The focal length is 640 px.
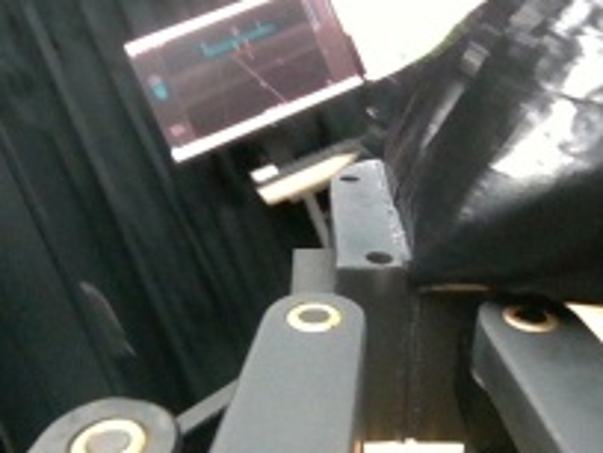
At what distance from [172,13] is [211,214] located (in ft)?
2.10

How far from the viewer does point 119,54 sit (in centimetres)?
196.8

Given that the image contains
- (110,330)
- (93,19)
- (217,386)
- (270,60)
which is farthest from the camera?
(217,386)

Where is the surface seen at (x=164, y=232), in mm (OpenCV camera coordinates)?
(-431, 15, 2042)

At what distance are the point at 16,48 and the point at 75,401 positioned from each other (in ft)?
3.70

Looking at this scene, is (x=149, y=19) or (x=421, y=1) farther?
(x=149, y=19)

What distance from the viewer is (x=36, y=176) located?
58.57 inches

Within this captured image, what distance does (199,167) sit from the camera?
203.1cm

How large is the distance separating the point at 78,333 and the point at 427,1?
1.30 metres

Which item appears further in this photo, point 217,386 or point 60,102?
point 217,386

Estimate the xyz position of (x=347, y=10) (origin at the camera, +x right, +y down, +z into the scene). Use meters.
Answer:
(0.135, -0.632, 1.835)

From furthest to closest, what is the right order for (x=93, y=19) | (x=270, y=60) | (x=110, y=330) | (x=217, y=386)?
(x=217, y=386)
(x=93, y=19)
(x=270, y=60)
(x=110, y=330)

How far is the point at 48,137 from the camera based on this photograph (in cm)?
188.7

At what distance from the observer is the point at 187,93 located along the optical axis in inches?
69.66

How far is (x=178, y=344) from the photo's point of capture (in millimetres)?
2079

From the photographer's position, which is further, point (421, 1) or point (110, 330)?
point (421, 1)

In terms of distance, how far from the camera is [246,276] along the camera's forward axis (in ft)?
6.84

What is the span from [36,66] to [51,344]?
96.8 centimetres

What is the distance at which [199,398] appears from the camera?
2.10m

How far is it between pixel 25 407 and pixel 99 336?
0.20m

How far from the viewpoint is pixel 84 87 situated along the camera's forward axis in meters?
1.97

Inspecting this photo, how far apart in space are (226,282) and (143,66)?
2.387 ft

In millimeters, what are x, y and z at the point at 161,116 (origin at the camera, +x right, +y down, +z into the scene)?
(-385, -303, 1763)
